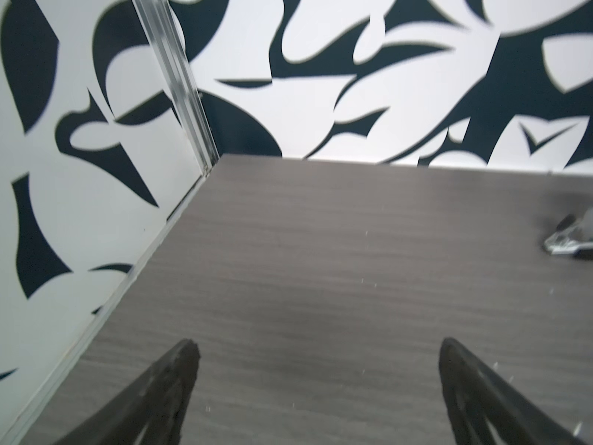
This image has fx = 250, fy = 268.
Q: how far away is the spot at [380, 98] from the camera in this shot
A: 39.9 centimeters
Q: how far away is the spot at [493, 72] from the camera in this shot
A: 34.4 centimeters
Q: how far away is the spot at [21, 273] from the camera in this shot
A: 27.9 centimeters
Q: how far away is the spot at [526, 372] from the camera in this shot
A: 20.8 centimeters
